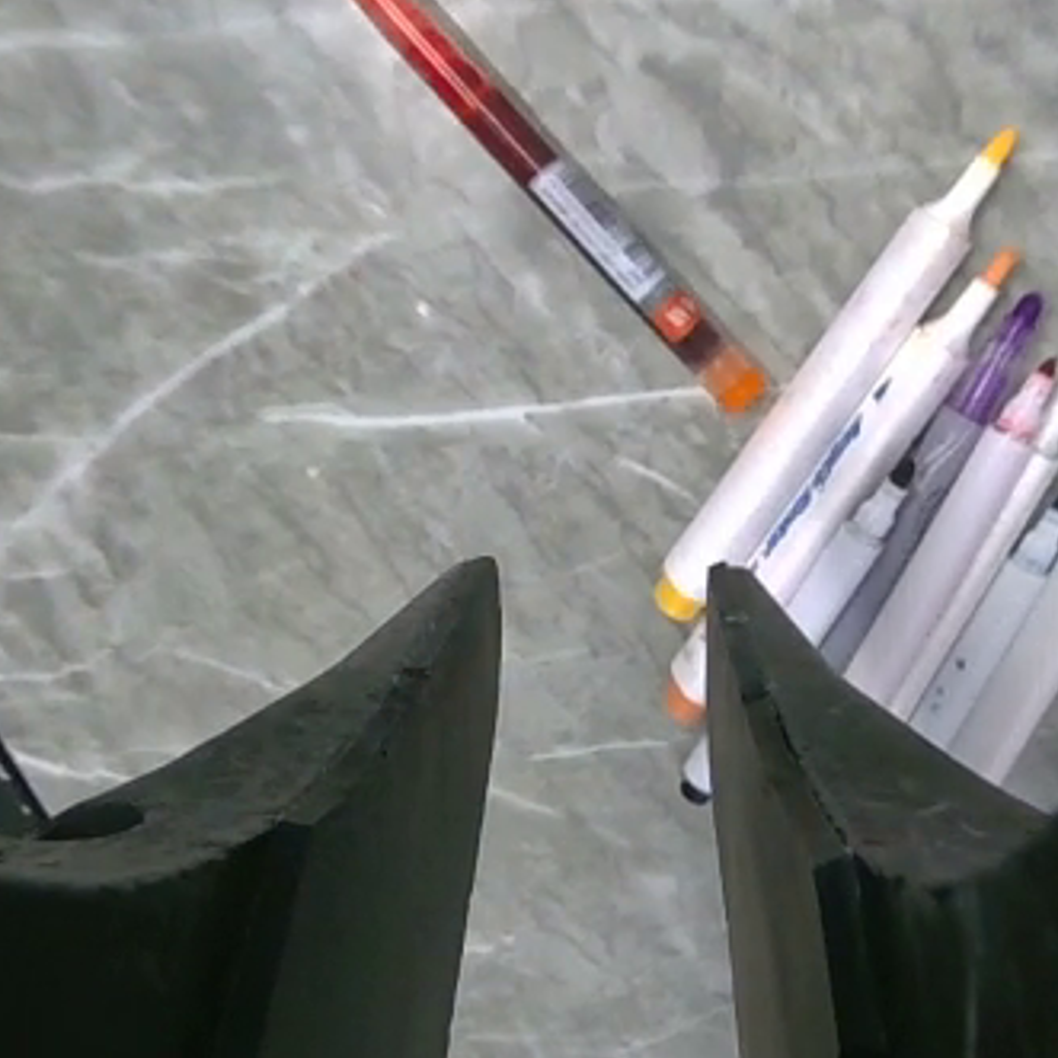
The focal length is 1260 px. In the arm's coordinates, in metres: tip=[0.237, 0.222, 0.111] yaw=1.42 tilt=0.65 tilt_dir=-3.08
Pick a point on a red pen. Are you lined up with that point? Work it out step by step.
Red pen: pixel (522, 155)
Spot straight below the gripper: (705, 404)
Error right in the image ~ -0.035 m
Error up in the image ~ 0.048 m
Image right, in the arm's axes = (cos(yaw), sin(yaw)) = (cos(1.42), sin(1.42)) = (0.150, 0.989)
Image up, in the arm's axes = (-sin(yaw), cos(yaw)) = (-0.989, 0.150)
Move = error right * image right + error up * image up = -0.035 * (0.150, 0.989) + 0.048 * (-0.989, 0.150) = (-0.053, -0.027) m
Goal = tip + move = (0.237, 0.222) + (-0.053, -0.027) = (0.184, 0.195) m
Length of the move = sqrt((-0.053)**2 + (-0.027)**2) = 0.059 m
Lined up (within 0.02 m)? 0.059 >= 0.02, so no
